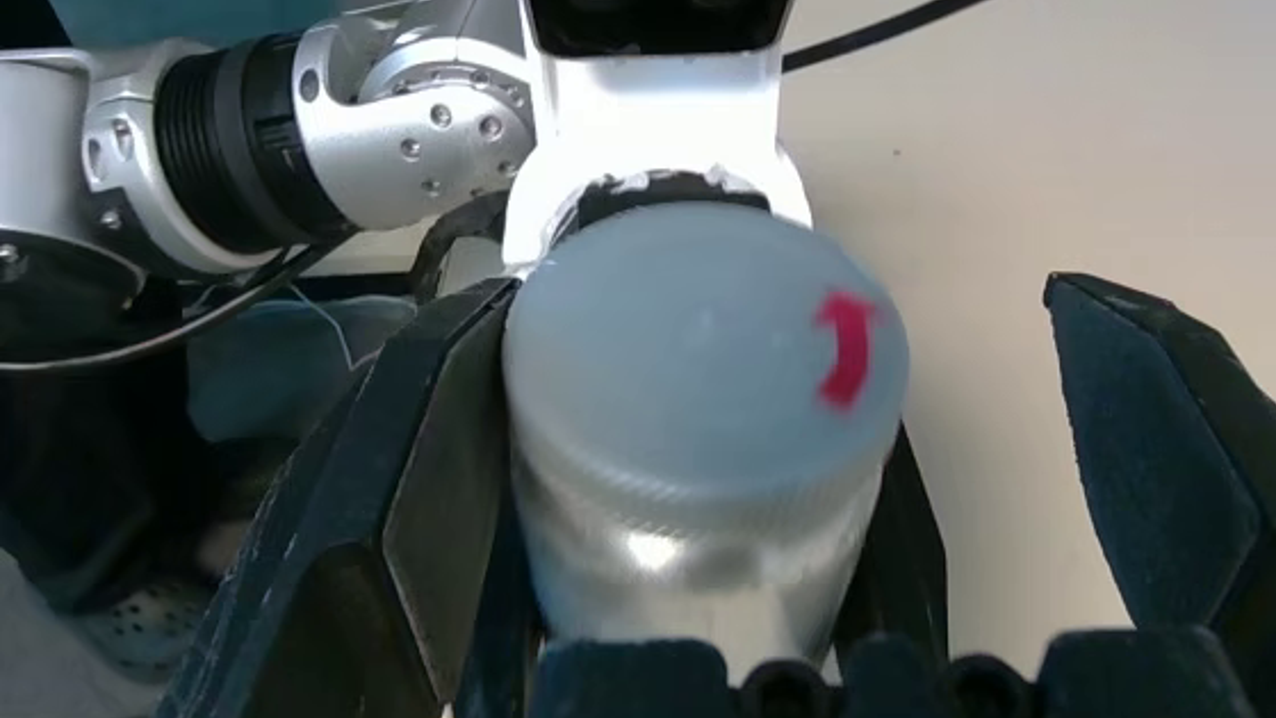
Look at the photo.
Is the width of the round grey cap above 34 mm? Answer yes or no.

yes

